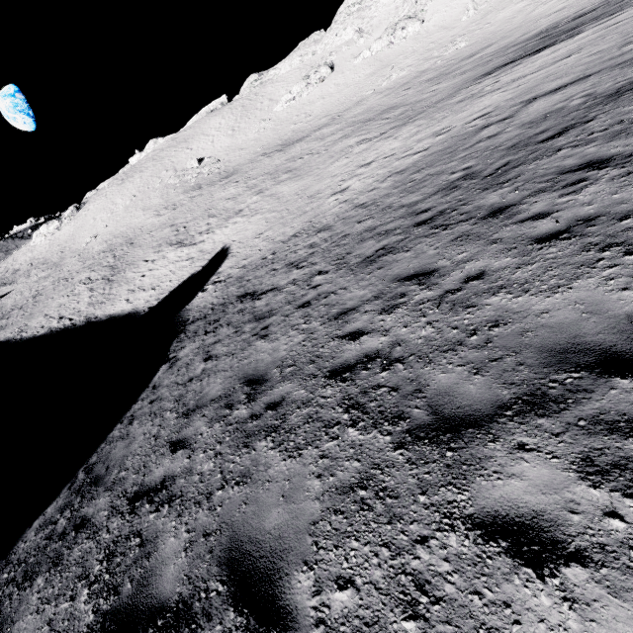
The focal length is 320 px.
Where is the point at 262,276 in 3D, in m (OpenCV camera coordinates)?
(-2.75, -2.04, 16.16)

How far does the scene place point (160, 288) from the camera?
90.5 ft

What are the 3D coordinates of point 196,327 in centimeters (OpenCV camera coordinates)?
(-580, 55, 1528)

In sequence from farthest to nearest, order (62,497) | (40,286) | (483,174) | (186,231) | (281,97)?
(281,97) → (40,286) → (186,231) → (483,174) → (62,497)

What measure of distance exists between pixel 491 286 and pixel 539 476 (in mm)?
3199

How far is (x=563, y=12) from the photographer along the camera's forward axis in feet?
98.0

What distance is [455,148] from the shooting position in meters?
13.6

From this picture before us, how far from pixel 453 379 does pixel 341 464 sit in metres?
1.71

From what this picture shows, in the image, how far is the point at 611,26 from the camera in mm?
16219

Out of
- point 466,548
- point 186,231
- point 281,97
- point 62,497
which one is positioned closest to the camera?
point 466,548

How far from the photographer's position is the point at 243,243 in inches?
1012

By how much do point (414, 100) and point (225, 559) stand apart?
37.1 meters

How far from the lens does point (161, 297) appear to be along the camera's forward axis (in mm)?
25562

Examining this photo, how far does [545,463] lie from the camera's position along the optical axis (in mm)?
2629

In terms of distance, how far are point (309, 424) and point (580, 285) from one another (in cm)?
407

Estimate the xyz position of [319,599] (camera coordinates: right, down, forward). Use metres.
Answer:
(0.03, 2.39, 2.67)

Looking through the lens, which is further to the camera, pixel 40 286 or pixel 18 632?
pixel 40 286

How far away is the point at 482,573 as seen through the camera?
90.0 inches

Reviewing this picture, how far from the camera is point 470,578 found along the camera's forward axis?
2.30 metres

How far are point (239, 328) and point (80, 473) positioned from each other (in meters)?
5.73

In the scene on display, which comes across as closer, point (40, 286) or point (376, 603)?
point (376, 603)

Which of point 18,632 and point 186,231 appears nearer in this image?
point 18,632

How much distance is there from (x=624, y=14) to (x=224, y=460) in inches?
1126
